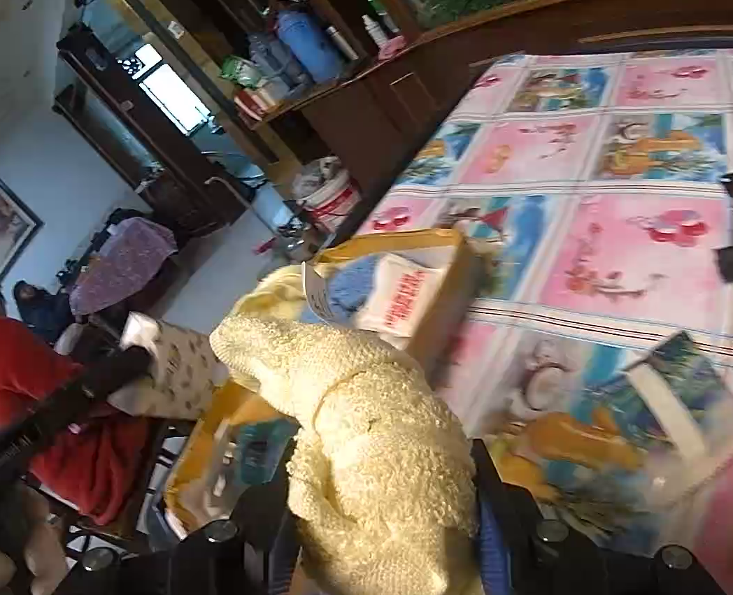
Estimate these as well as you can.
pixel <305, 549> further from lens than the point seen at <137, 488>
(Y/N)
N.
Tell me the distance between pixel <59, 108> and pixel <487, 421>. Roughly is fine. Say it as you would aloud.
Five hundred thirty-nine centimetres.
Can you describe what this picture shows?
A black gripper holds a bundle of pale yellow terry fabric near an open yellow box, beside a surface covered with a colorful patterned cloth in a cluttered room.
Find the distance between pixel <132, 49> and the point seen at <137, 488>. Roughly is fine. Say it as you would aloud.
Five hundred nineteen centimetres.
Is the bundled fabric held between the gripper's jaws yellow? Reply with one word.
Yes
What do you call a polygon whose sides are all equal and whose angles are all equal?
It is called a regular polygon.
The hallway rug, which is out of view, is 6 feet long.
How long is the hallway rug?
6 feet
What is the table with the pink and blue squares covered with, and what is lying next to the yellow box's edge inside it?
A patterned cloth covers the table, and a white item with red writing lies inside the yellow box next to its edge.
